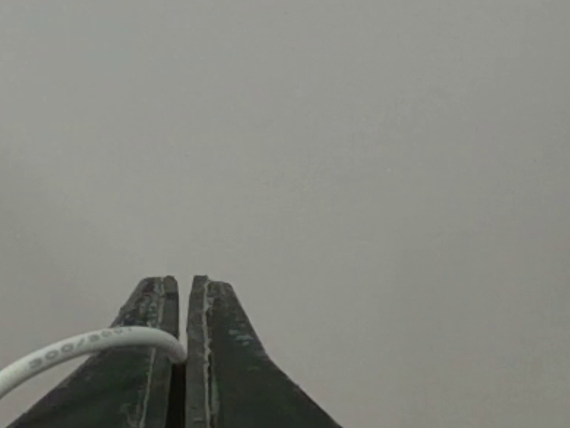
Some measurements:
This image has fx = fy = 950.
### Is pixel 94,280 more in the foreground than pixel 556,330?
nope

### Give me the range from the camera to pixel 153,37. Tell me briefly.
The camera is 296 millimeters from pixel 153,37.

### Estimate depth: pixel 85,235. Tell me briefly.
I'd say 363 millimeters.

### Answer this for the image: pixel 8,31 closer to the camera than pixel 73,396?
nope

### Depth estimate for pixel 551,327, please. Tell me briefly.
The camera is 292 millimeters from pixel 551,327.

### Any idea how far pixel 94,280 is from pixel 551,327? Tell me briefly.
approx 177 millimeters

